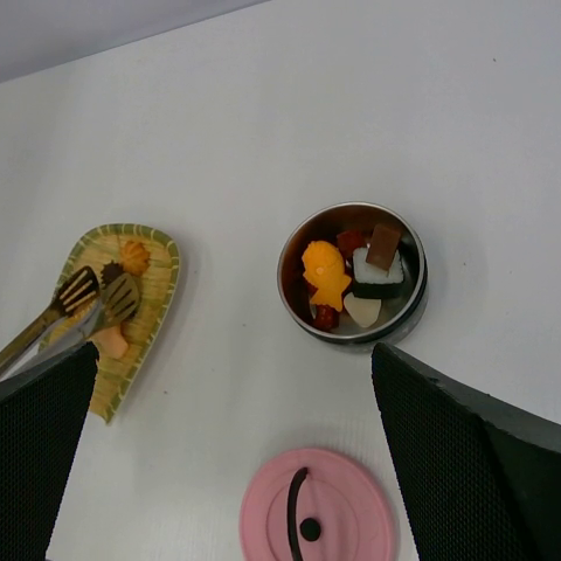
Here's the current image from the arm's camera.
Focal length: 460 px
### Figure out whether the yellow woven tray at pixel <97, 248> lies left or right of the hand. Return JSON.
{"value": "left"}

### Forward distance along the gripper's pointing direction, fingertips to the yellow woven tray at pixel <97, 248>, in inches? Return JSON.
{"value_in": 12.0}

